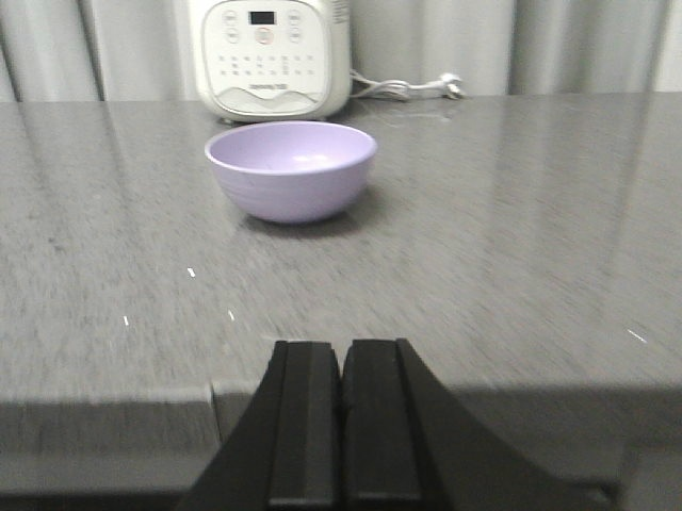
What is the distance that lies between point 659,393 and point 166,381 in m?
0.25

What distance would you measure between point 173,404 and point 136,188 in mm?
296

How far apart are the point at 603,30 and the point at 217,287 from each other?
2.547 feet

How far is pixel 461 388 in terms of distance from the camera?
0.26 m

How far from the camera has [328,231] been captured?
0.41 m

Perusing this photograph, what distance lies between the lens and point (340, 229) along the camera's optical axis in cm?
41.4

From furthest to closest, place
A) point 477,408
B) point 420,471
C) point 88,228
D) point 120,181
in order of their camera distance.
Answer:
1. point 120,181
2. point 88,228
3. point 477,408
4. point 420,471

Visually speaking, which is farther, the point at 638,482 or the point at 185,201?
the point at 185,201

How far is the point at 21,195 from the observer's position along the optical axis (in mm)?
488

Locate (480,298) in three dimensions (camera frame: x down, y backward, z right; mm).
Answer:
(37, -327, 84)

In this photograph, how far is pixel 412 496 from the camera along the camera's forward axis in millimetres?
72

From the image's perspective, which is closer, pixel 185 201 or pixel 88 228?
pixel 88 228

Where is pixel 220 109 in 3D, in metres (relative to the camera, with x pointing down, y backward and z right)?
(-0.162, -0.660, -0.155)

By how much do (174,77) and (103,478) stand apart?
0.68 metres

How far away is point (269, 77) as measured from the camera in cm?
63.3

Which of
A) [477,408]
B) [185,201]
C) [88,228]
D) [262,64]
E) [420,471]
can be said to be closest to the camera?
[420,471]

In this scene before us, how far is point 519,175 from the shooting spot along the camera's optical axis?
1.695 feet

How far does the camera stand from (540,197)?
1.535 feet

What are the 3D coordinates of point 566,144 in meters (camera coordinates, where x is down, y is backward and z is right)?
(-0.107, -0.601, 0.251)

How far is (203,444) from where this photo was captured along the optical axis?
0.27 metres

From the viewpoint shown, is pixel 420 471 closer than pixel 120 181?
Yes

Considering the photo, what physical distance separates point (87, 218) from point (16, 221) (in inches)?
2.24

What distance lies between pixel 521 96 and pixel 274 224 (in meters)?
0.56
